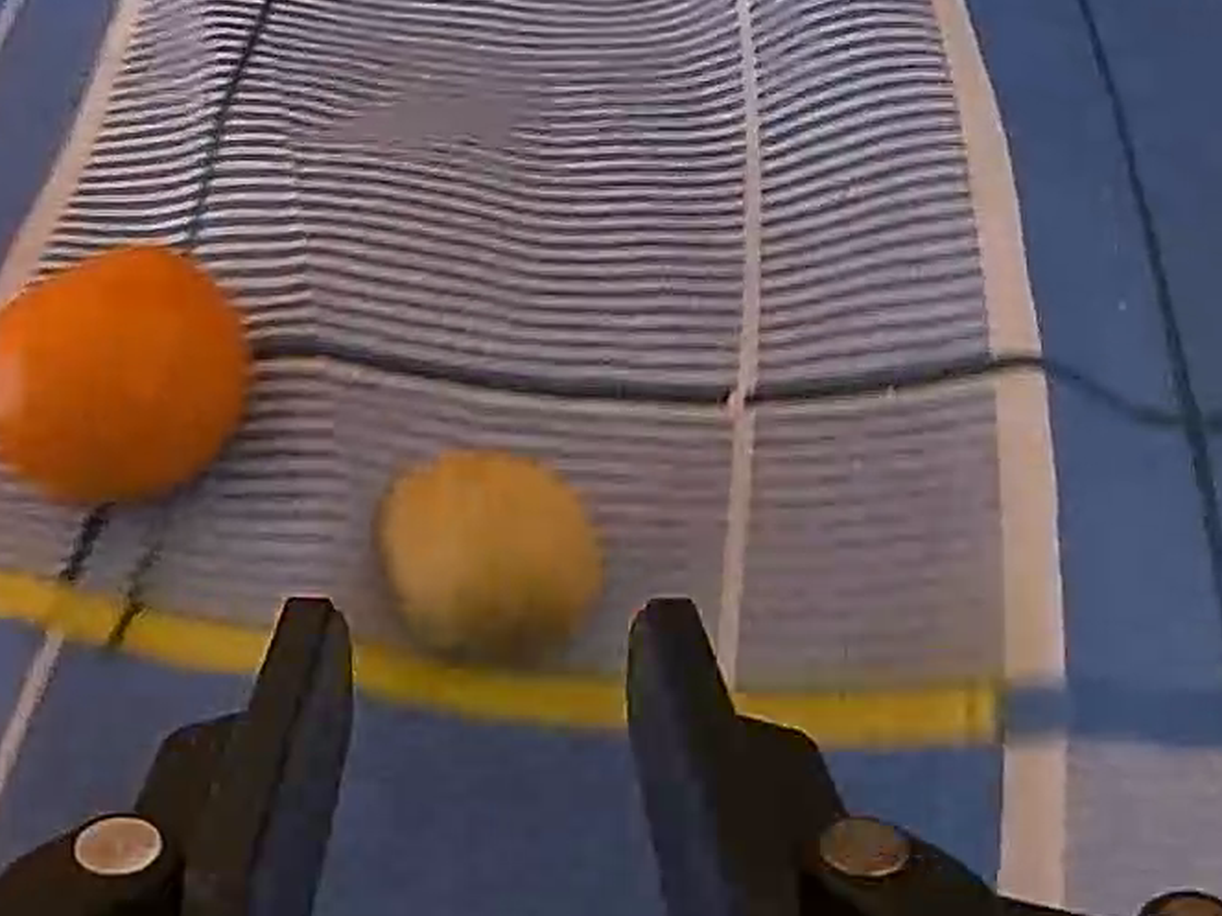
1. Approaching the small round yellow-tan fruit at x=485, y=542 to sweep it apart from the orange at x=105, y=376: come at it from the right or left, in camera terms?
left
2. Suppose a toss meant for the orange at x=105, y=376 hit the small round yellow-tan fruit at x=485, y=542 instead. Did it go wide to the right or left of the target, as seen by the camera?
right
